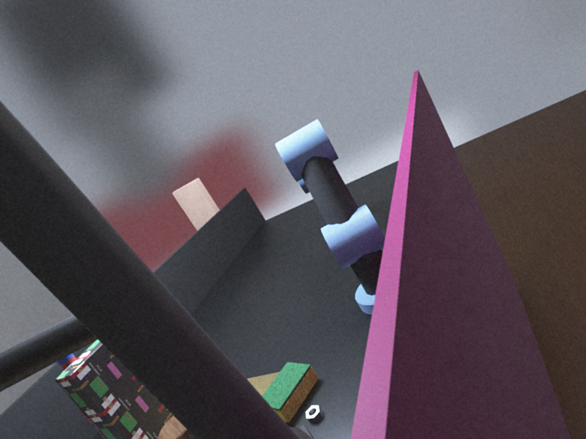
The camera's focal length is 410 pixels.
What distance is the surface at (304, 371) from the camera at?
A) 4.368 m
B) 2.474 m
C) 1.401 m
D) 0.793 m
D
please estimate depth for the nut near (314, 414)
A) 0.713 m
B) 0.395 m
A
Find the depth of the sponge near (290, 389).
A) 1.461 m
B) 0.766 m
B
Distance of the surface at (404, 180) from the lens?
A) 0.311 m
B) 0.545 m
C) 0.177 m
B
Guess how far the surface at (364, 296) is from the lens.
A) 0.467 m
B) 1.854 m
C) 0.930 m
C
At what distance from the camera does the surface at (176, 194) appear?
A) 2.081 m
B) 8.466 m
C) 17.075 m
D) 4.198 m
A
Need depth of the surface at (506, 397) from the camera.
A) 0.557 m
B) 0.303 m
A
